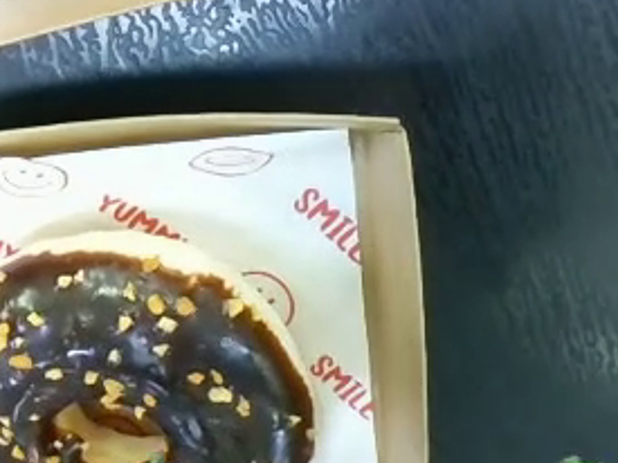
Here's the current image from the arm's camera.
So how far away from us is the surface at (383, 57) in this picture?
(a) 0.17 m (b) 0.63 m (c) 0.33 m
a
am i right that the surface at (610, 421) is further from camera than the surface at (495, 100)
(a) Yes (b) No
a
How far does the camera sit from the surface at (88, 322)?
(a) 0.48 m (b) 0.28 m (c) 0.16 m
c
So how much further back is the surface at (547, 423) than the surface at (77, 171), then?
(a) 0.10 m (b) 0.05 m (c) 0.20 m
b
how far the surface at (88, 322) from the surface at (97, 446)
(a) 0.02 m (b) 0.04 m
b
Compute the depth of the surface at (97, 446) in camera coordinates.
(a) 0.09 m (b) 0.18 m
b
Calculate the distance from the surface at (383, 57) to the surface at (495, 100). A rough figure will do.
0.03 m
